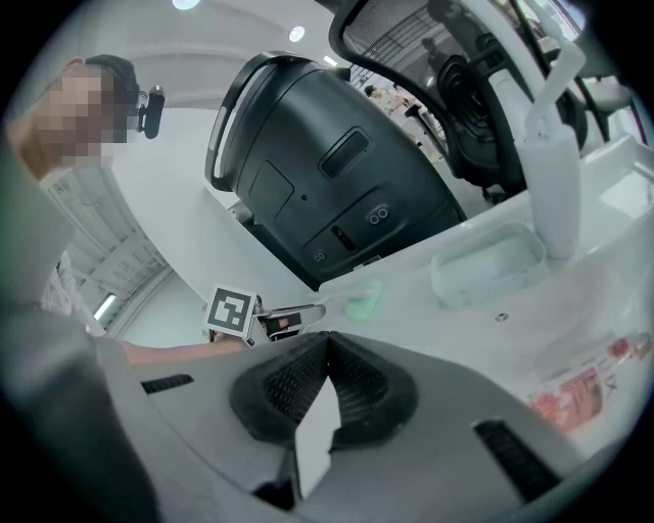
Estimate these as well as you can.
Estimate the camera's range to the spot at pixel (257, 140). Around 329 mm
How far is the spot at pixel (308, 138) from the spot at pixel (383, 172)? Around 186 mm
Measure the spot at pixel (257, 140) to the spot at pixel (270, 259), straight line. Around 356 mm
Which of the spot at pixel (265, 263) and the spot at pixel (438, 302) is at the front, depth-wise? The spot at pixel (438, 302)
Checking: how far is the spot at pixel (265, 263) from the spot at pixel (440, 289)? Around 464 mm
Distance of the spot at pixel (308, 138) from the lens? Around 297 mm
